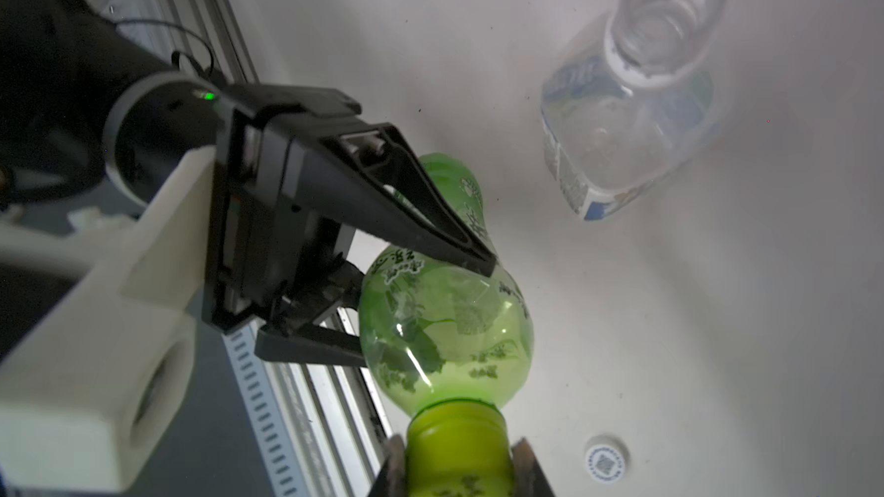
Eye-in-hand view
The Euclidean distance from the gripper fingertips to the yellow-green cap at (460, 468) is 0.017 meters.
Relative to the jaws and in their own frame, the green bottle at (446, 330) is 0.005 meters to the left, 0.025 meters up and 0.025 meters forward.
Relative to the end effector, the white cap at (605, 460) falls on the right.
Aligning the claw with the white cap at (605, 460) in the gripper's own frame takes 0.117 meters to the right and 0.159 meters down.
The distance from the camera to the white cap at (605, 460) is 0.269 meters.
